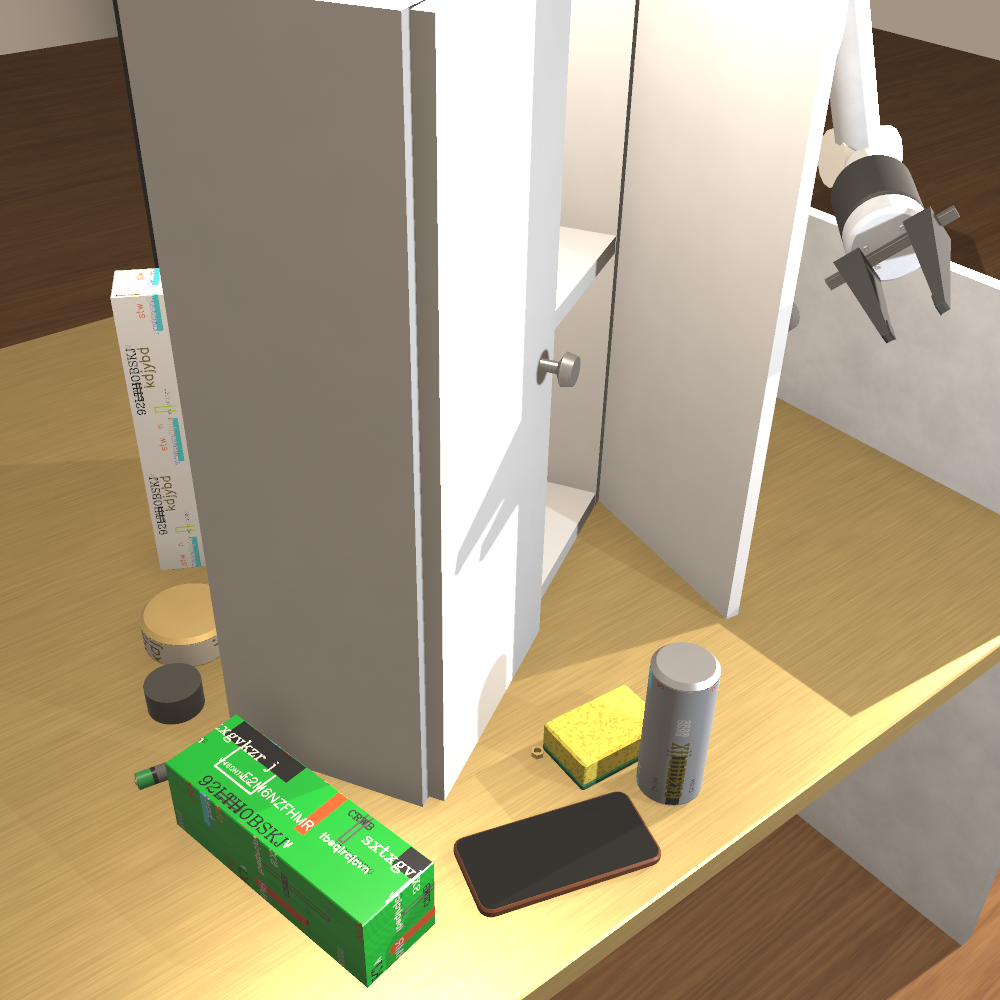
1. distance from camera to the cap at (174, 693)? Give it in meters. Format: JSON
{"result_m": 1.013}
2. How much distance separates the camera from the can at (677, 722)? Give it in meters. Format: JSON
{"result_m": 0.899}
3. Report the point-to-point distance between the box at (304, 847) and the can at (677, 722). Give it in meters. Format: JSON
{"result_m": 0.287}
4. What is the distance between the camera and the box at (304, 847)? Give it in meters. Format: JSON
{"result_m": 0.831}
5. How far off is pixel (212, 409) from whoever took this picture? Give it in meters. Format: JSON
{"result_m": 0.802}
